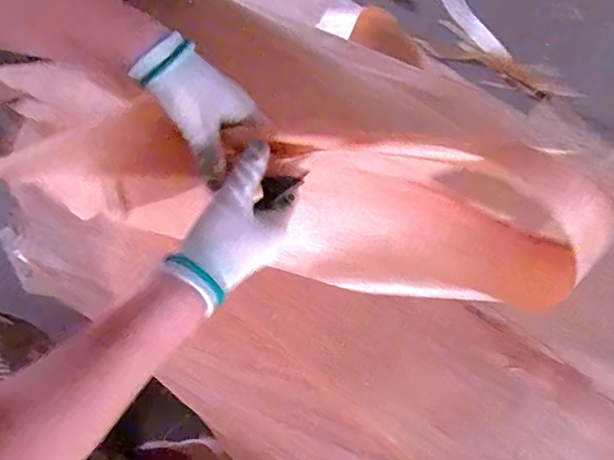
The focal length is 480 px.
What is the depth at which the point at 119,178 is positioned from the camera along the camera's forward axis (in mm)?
446

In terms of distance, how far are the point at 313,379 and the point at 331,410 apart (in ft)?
0.13

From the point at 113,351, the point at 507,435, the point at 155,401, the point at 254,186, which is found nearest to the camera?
the point at 113,351

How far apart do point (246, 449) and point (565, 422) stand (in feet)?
1.28

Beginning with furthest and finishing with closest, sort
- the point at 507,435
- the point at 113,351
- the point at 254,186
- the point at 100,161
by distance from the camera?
1. the point at 507,435
2. the point at 100,161
3. the point at 254,186
4. the point at 113,351

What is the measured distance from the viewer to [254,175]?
37.8cm

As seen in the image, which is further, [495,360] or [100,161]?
[495,360]

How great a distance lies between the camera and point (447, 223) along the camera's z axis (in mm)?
452

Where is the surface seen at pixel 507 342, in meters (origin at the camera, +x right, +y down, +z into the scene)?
(0.238, 0.134, 0.556)

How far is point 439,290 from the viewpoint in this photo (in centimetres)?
47.2

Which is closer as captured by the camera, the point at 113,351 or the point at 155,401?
the point at 113,351

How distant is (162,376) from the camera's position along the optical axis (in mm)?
683

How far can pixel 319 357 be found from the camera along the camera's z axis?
0.57 m

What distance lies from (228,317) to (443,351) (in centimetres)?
26.0

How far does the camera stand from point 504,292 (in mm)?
440

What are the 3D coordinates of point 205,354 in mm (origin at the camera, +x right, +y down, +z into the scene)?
(-126, 155, 598)

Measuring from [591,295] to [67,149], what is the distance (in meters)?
0.61

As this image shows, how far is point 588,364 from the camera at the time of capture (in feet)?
1.85

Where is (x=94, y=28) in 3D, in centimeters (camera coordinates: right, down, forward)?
(-16.2, -15.4, 37.3)

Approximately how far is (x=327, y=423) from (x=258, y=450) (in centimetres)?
12.7

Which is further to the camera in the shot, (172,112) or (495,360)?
(495,360)

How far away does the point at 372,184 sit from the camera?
1.512 feet

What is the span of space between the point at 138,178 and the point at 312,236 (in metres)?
0.18
